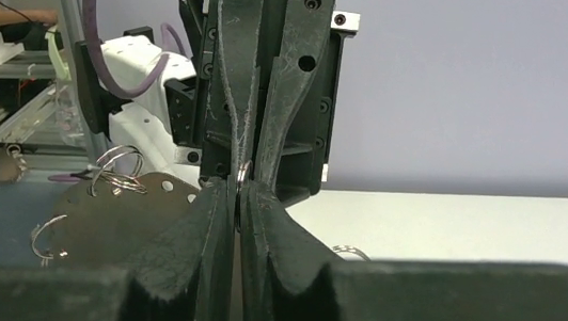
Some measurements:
### Find the depth of the spot at x=423, y=133. No need to be exact.
729 mm.

### Work out how far the spot at x=287, y=249 is from the camera's viewpoint. No need to be exact.
91 mm.

### Depth to the spot at x=488, y=14, please. No need to be exact.
628 mm.

### Please tell me the depth of the spot at x=286, y=173 as seen from the camera. No need to be exact.
225 mm.

### Let me know the depth of the spot at x=2, y=150. No need to be exact.
846 mm.

### If you stretched a string from the spot at x=145, y=34 straight to the spot at x=429, y=142, how long would it be? No need to be exact.
454 mm.

